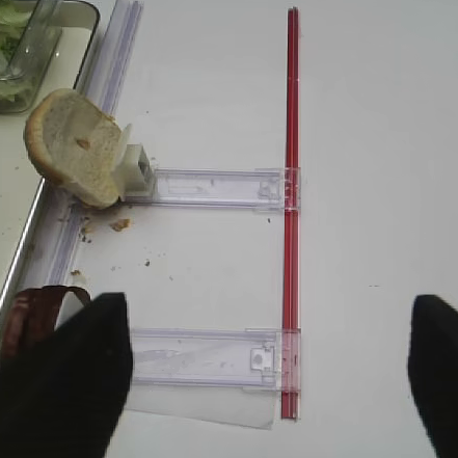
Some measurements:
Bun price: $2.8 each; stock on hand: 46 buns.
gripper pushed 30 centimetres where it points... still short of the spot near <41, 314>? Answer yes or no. no
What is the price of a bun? Each bun costs $2.8.
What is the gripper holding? Nothing
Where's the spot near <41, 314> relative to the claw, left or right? left
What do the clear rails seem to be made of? Plastic
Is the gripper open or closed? Open
